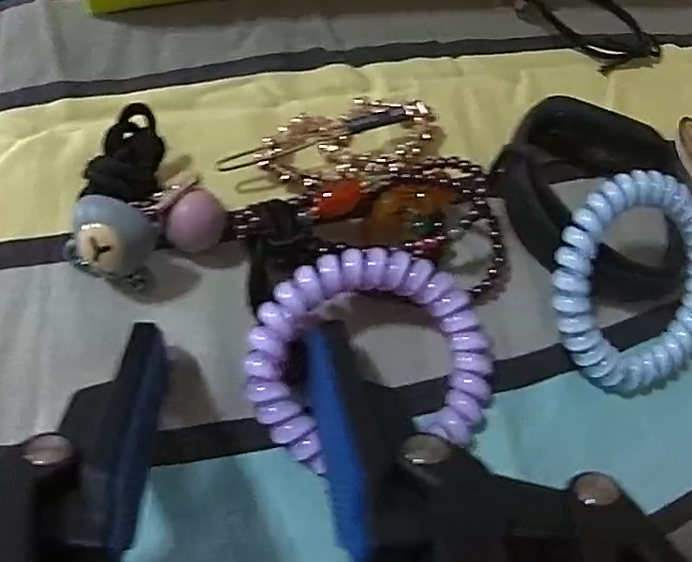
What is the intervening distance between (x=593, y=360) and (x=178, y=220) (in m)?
0.105

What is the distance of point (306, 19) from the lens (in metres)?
0.174

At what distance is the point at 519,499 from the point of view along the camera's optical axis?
3.18 inches

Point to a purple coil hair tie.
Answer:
(375, 273)

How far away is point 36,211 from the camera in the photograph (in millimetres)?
133

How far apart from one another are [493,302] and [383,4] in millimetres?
110

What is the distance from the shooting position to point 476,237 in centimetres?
15.0

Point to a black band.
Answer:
(535,202)

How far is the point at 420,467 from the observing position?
8.3 centimetres

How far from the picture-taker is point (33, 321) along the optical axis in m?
0.122

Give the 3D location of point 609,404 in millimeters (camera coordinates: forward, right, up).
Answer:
(137, 69, -33)

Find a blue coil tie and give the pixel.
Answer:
[572, 259]

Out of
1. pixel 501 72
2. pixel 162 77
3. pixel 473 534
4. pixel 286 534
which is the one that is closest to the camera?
pixel 473 534

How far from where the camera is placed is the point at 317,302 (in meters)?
0.124

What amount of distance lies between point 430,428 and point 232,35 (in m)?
0.129

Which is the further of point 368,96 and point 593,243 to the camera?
point 368,96

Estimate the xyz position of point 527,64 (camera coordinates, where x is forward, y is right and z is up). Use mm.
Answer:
(181, 64, 70)

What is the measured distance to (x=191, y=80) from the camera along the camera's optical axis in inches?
6.21

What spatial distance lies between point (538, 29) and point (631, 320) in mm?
110

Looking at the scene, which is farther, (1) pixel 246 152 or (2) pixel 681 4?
(2) pixel 681 4
